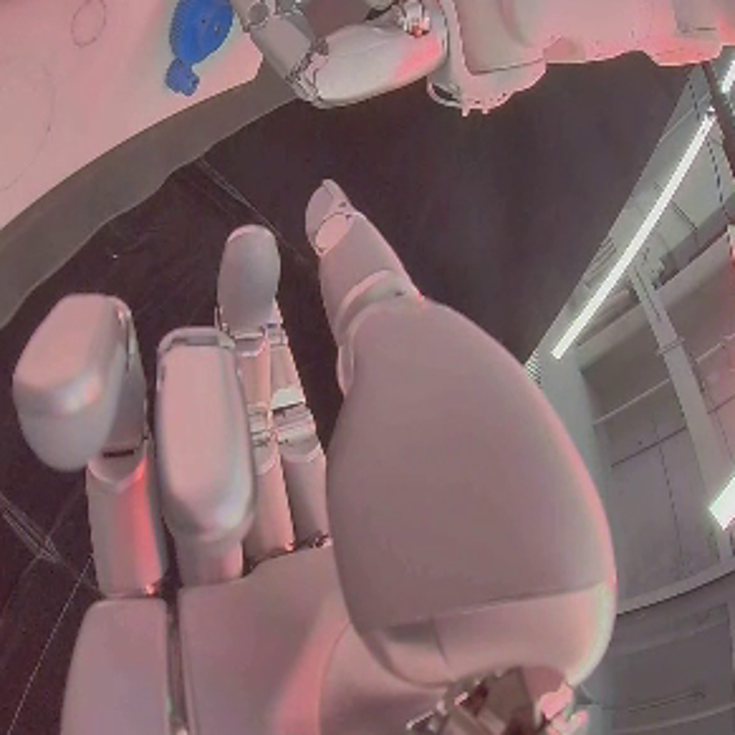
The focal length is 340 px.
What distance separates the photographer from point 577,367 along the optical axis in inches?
98.37

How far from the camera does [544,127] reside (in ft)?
2.667

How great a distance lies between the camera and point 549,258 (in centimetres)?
106.1

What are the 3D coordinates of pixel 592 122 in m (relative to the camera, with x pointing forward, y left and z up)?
(0.785, -0.681, 0.573)

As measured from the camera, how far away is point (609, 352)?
2.421 m

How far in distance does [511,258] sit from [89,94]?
1149 millimetres

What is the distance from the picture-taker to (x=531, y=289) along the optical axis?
113.5 centimetres

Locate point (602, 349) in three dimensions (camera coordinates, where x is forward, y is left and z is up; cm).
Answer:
(246.7, -196.3, 9.3)

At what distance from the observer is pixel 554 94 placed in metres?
0.755

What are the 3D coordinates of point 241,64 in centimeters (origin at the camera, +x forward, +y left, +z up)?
(29.2, 13.4, 26.0)

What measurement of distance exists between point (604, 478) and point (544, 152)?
7.204 feet

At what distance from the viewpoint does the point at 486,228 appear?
1.009m

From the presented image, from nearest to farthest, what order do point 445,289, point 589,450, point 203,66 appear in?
point 203,66 < point 445,289 < point 589,450

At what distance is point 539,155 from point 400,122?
1.401 ft

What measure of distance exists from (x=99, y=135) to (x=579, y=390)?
114.96 inches

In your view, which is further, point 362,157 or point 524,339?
point 524,339

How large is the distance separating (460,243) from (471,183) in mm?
168

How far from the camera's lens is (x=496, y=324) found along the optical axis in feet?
4.018

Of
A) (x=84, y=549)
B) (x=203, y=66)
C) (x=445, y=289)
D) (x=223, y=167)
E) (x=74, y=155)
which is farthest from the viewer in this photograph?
(x=445, y=289)

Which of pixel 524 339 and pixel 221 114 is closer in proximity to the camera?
pixel 221 114

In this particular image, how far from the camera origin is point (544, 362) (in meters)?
2.145

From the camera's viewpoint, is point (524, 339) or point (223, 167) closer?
point (223, 167)

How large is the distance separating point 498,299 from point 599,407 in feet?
6.449
